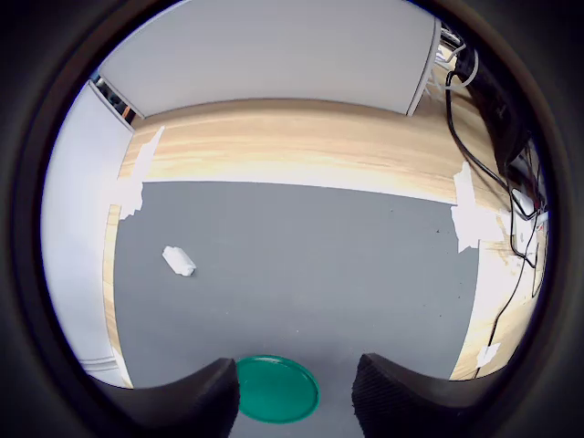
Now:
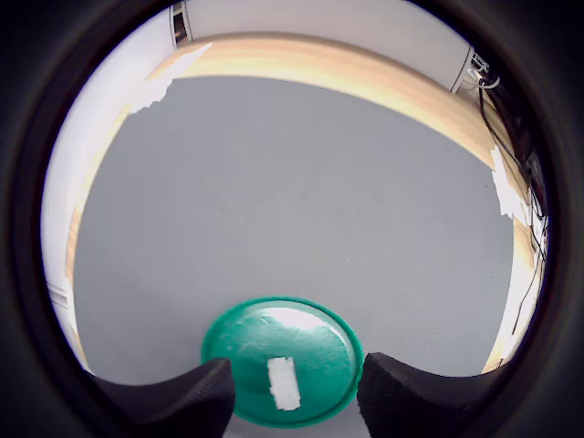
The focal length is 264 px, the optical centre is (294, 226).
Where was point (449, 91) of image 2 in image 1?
[404, 115]
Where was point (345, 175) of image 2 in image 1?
[288, 274]
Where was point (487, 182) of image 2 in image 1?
[442, 227]
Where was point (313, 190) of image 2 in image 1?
[267, 289]
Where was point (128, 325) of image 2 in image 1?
[178, 376]
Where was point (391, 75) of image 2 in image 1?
[330, 132]
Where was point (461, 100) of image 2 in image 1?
[419, 120]
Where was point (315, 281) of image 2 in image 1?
[280, 345]
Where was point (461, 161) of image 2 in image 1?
[404, 219]
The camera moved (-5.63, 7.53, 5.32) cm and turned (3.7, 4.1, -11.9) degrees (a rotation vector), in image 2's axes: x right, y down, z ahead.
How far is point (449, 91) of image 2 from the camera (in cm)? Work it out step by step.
Match in image 1: (404, 115)
Lens distortion: too large to triangulate
Depth by eye ≈ 18.0 cm
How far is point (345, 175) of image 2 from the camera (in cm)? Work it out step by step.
Match in image 1: (288, 274)
Lens distortion: small
Without the rotation = (288, 274) rotated by (-3.7, -4.1, 11.9) degrees = (257, 288)
Parallax in y = 288 − 175 = 113 px
Pixels from centre = 288 − 226 = 62 px
Depth = (focal length × move down − pixels from centre × move ahead) ÷ parallax = (264 × 7.53 − 62 × 5.32) ÷ 113 = (1987.92 − 329.84) ÷ 113 = 1658.08 ÷ 113 = 14.7 cm
